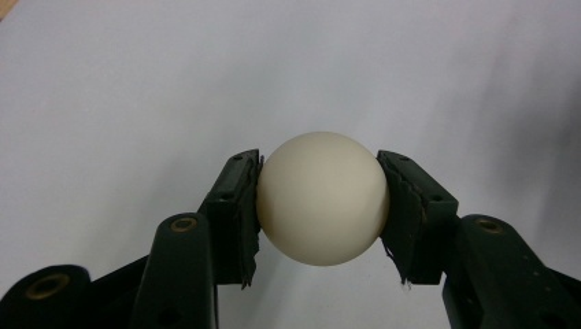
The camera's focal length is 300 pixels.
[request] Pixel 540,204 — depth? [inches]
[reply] ~7.2 in
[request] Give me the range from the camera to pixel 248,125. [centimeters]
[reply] ~19.6 cm
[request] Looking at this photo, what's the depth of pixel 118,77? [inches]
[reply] ~8.0 in
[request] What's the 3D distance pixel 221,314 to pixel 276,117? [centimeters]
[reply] ~12.3 cm
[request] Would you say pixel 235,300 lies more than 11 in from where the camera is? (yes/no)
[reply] no
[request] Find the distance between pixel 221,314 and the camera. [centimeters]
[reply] ~16.5 cm
